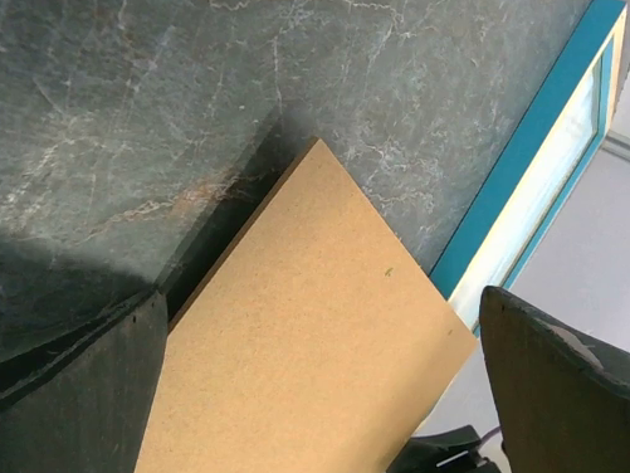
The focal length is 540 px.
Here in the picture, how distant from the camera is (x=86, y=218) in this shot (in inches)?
4.63

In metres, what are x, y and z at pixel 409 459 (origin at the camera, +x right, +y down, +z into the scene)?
(0.089, 0.209, 0.509)

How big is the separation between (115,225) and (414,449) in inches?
17.91

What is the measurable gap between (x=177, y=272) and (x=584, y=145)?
58.5cm

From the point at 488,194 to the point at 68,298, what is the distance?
304mm

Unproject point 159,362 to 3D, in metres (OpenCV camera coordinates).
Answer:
(-0.041, 0.033, 0.143)

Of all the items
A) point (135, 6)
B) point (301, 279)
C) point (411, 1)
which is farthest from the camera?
point (301, 279)

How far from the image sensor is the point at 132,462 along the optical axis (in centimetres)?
12.5

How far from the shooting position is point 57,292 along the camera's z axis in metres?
0.12

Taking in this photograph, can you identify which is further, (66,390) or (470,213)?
(470,213)

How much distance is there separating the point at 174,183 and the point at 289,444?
0.19 metres

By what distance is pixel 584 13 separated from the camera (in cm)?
34.6

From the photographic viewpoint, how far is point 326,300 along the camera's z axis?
223mm

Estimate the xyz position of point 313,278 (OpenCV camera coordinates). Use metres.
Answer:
(0.000, 0.016, 0.207)

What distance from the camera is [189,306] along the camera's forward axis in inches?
6.24

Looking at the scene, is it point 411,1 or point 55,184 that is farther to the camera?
point 411,1

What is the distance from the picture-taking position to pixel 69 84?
3.86 inches

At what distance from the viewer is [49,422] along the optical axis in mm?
87

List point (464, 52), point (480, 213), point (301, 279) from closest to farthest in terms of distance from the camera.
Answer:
point (301, 279) → point (464, 52) → point (480, 213)

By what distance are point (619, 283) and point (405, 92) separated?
82.0cm

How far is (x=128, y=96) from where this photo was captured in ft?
0.36

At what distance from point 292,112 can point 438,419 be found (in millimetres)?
875

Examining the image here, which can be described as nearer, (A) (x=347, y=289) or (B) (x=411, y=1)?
(B) (x=411, y=1)
